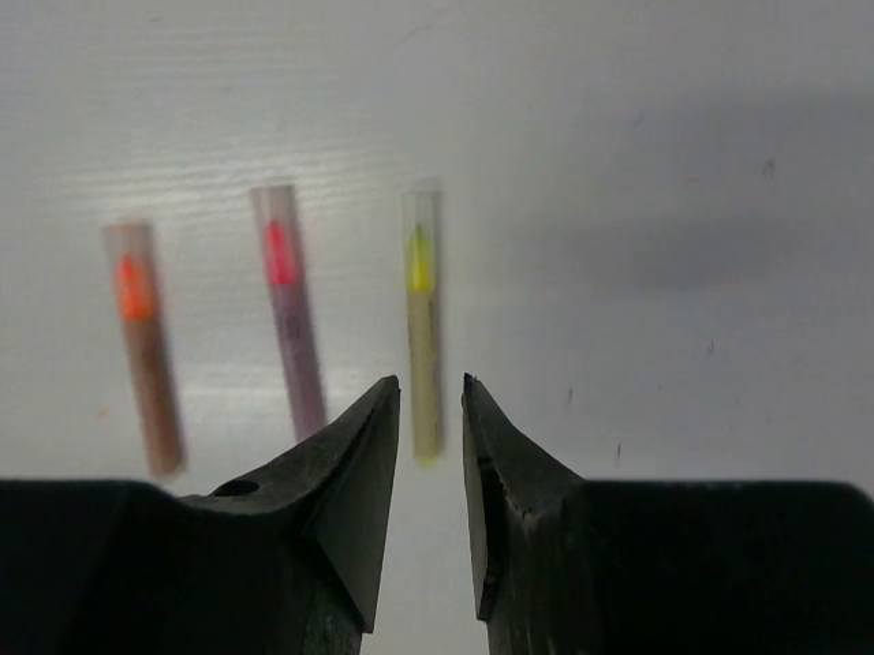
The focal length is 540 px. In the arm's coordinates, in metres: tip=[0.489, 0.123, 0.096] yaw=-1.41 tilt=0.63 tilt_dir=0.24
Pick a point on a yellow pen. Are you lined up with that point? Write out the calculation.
Yellow pen: pixel (419, 204)
Going straight down, the gripper lands at: (446, 328)
Error right in the image ≈ -0.010 m
Error up in the image ≈ 0.049 m
Image right, in the arm's axes = (cos(yaw), sin(yaw)) = (cos(-1.41), sin(-1.41)) = (0.160, -0.987)
Image up, in the arm's axes = (-sin(yaw), cos(yaw)) = (0.987, 0.160)
Move = error right × image right + error up × image up = -0.010 × (0.160, -0.987) + 0.049 × (0.987, 0.160) = (0.047, 0.018) m
Goal = tip + move = (0.489, 0.123) + (0.047, 0.018) = (0.536, 0.141) m
Distance to move = √(0.047² + 0.018²) = 0.050 m
Lined up (within 0.02 m)? 0.050 ≥ 0.02, so no
